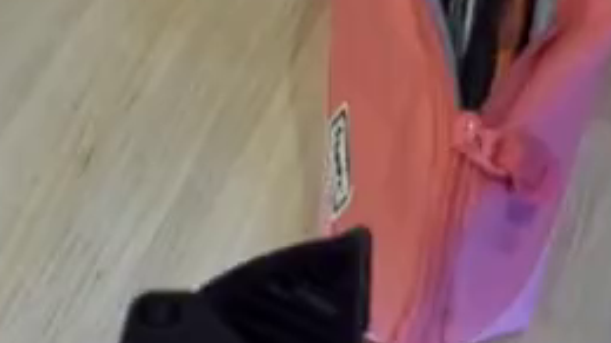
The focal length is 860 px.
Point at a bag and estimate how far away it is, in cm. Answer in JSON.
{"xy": [433, 196], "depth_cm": 24.9}
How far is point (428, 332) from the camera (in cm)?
28.0
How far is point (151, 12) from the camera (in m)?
0.368
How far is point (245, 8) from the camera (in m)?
0.369
